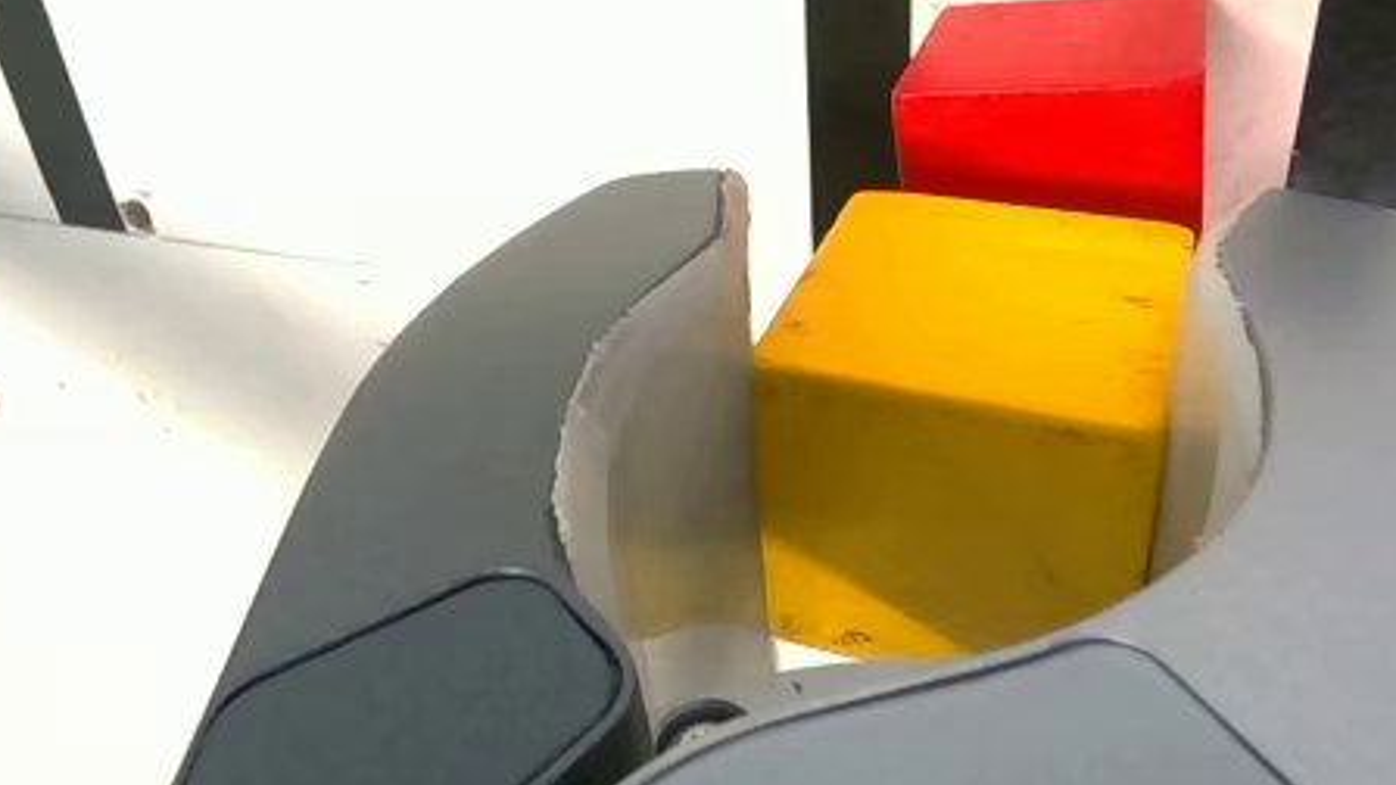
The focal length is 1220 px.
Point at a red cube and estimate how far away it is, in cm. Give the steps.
Pixel: (1064, 104)
Edges: (892, 110), (1204, 110)
Size in the image = 1204 - 892 = 312 px
Real size ≈ 4.0 cm
Distance from the camera = focal length * real size / size in the image = 1220 * 4.0 / 312 = 15.6 cm
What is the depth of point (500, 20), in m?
0.225
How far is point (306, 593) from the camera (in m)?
0.076
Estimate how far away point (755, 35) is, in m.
0.210
